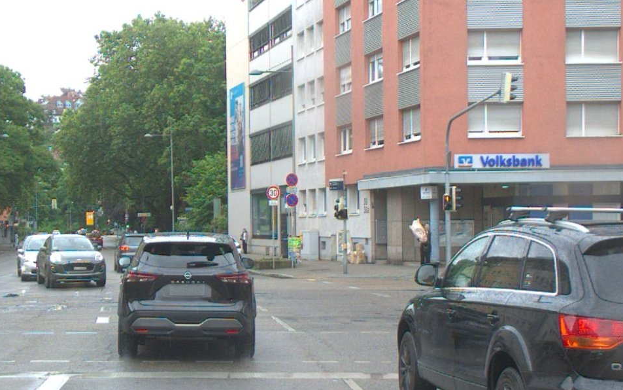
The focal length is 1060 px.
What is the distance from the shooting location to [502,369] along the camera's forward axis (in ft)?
25.3

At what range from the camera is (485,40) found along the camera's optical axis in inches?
1690

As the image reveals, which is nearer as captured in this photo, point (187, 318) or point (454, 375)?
point (454, 375)

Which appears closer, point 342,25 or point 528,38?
point 528,38

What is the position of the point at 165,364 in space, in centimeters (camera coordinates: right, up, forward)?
(-185, -204, 1318)

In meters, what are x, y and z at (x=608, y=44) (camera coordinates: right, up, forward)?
(11.73, 5.63, 43.48)

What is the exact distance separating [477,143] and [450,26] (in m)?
4.51

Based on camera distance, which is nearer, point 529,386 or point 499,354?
point 529,386

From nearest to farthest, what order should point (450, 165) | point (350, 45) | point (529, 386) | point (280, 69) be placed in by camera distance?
point (529, 386) < point (450, 165) < point (350, 45) < point (280, 69)

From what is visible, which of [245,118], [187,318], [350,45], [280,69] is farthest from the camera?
[245,118]

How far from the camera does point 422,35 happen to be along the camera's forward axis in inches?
1671

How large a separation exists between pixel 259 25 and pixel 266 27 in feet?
5.78

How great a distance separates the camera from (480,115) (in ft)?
140

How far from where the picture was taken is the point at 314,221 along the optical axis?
56667mm

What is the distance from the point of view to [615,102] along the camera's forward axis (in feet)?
141

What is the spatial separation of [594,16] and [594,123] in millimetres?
3993

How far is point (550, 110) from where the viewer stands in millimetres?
42895

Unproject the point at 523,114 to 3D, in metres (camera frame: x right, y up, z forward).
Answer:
(8.31, 3.00, 42.80)

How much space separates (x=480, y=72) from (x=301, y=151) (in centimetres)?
1830

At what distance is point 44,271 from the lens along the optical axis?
32.0 metres

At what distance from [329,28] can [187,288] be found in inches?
1625

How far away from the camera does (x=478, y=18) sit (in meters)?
42.7

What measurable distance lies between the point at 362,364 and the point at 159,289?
273 centimetres
